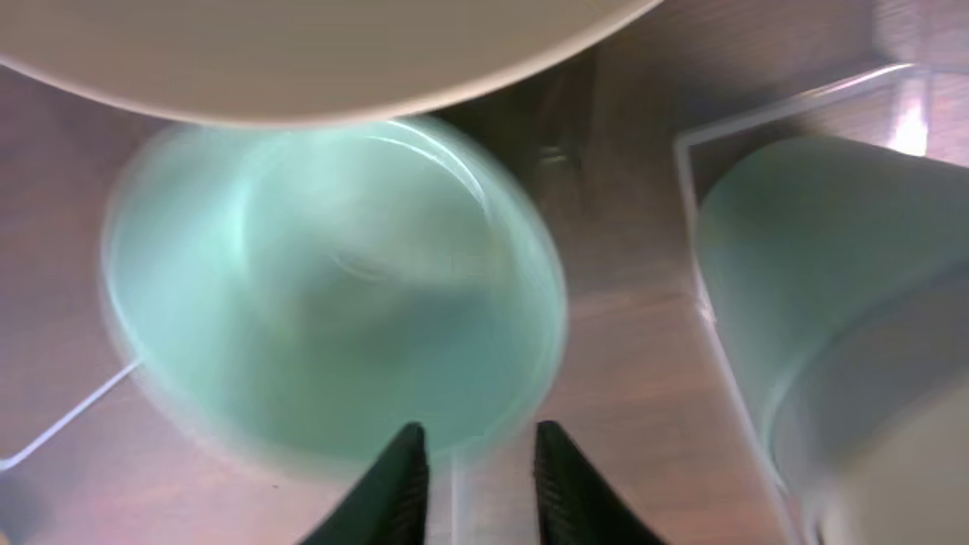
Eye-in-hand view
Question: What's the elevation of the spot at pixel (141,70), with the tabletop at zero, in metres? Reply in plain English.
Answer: Its height is 0.083 m.

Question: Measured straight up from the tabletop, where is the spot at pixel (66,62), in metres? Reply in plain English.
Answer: It's 0.087 m up.

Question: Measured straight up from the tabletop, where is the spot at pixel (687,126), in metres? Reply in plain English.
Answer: It's 0.000 m up.

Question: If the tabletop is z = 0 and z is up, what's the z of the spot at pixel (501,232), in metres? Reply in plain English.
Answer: Its height is 0.000 m.

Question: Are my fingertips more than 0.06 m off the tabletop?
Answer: Yes.

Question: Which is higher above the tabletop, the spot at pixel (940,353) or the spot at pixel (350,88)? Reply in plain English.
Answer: It's the spot at pixel (940,353).

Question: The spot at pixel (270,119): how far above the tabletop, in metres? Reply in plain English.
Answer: Its height is 0.090 m.

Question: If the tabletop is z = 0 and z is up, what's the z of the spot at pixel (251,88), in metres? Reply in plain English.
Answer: Its height is 0.083 m.

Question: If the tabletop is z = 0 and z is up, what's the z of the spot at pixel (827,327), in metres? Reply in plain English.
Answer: Its height is 0.088 m.

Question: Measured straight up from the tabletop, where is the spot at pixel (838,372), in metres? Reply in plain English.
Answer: Its height is 0.098 m.

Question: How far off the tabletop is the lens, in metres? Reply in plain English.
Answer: It's 0.167 m up.

